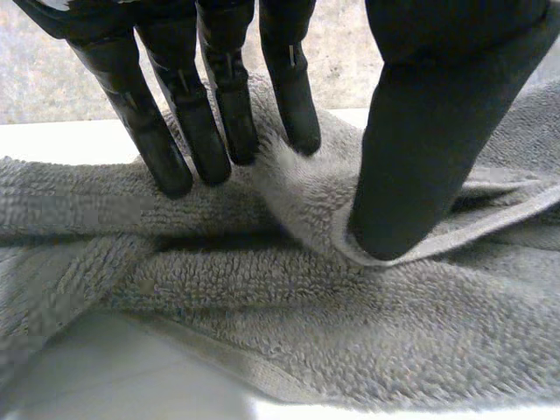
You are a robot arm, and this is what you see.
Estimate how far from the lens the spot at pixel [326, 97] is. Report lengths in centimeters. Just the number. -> 68.3
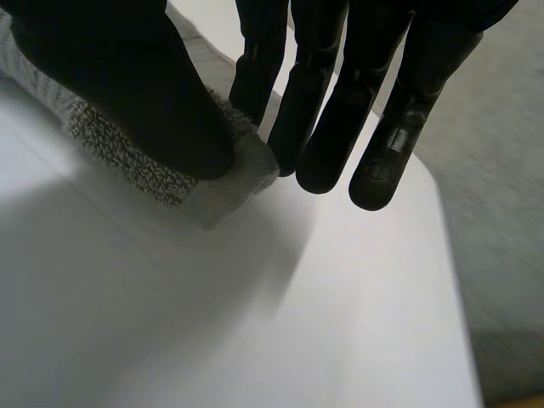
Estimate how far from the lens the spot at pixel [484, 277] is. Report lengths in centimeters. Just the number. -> 67.3
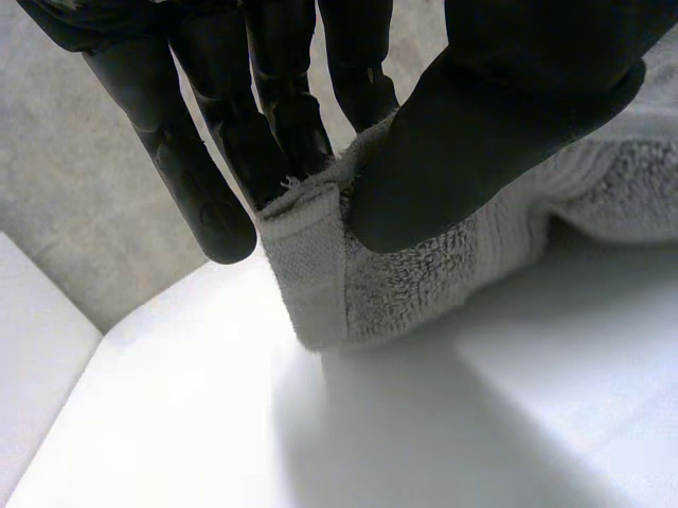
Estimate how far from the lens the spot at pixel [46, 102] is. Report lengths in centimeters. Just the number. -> 51.9
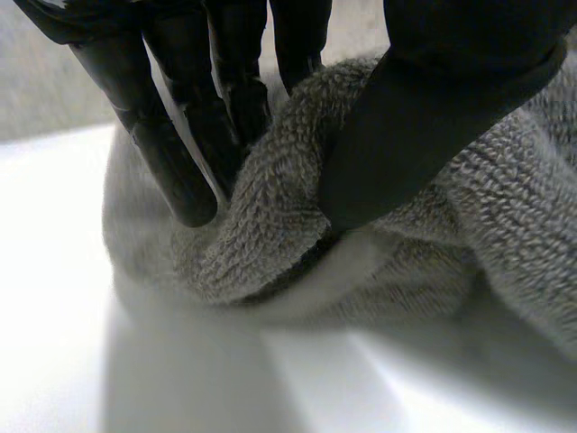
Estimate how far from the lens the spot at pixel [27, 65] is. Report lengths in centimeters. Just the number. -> 57.1
